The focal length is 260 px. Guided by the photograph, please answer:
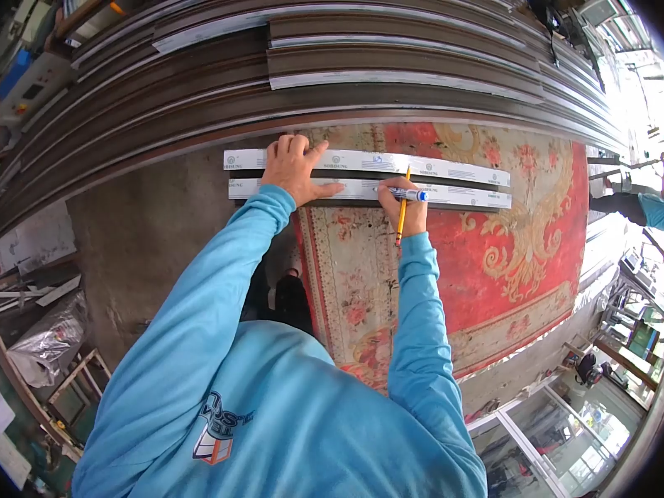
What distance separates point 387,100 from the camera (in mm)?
439

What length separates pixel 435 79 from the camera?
383mm

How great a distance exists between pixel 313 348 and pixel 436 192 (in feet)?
1.384

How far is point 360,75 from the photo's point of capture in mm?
367

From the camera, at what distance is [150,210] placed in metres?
1.105

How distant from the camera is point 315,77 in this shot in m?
0.357

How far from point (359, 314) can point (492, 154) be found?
564mm

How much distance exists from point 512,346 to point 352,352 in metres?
0.651

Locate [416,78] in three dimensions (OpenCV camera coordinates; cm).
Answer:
(16.8, -32.2, 38.7)

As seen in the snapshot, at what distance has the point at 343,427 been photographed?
0.251m

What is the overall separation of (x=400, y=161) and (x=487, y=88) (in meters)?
0.289

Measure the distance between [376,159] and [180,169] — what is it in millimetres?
1063

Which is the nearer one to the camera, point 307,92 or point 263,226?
point 263,226

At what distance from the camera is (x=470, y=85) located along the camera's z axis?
0.402 meters

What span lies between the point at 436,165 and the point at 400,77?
0.660 ft

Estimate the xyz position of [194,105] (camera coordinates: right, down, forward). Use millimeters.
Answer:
(-260, -271, 376)

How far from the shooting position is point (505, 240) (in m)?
0.631

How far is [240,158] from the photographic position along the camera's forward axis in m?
0.437

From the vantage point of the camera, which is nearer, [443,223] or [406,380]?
[406,380]

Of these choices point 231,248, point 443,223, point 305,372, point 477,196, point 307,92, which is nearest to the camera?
point 231,248

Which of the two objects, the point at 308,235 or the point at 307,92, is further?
the point at 308,235

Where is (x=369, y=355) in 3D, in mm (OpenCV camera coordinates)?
(105, 290, 647)

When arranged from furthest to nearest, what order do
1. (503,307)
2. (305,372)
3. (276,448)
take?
(503,307) > (305,372) > (276,448)
